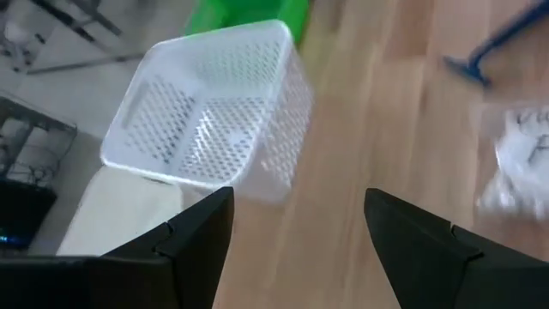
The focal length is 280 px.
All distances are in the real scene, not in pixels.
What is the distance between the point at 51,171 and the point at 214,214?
9.956ft

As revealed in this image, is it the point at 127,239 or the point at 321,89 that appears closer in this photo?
the point at 321,89

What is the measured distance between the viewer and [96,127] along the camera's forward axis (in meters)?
2.344

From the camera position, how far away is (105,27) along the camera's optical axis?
3036 mm

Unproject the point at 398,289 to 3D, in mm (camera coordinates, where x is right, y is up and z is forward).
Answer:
(38, -41, 84)

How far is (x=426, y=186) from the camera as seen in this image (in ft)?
0.670

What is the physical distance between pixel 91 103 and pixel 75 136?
0.356 meters

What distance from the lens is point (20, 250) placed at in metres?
1.964

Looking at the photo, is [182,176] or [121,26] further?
[121,26]

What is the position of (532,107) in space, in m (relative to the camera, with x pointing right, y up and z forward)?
(0.178, 0.034, 0.190)

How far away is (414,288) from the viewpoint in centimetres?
7.6

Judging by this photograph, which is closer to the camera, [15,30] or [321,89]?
[321,89]

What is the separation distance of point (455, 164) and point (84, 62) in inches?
152.05

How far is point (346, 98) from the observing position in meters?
0.267

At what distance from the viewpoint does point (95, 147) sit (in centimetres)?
221.4

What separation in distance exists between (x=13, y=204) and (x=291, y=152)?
2.504 meters

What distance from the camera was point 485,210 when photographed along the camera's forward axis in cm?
18.1

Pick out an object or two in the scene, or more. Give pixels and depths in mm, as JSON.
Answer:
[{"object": "white perforated basket", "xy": [210, 129], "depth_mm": 335}]
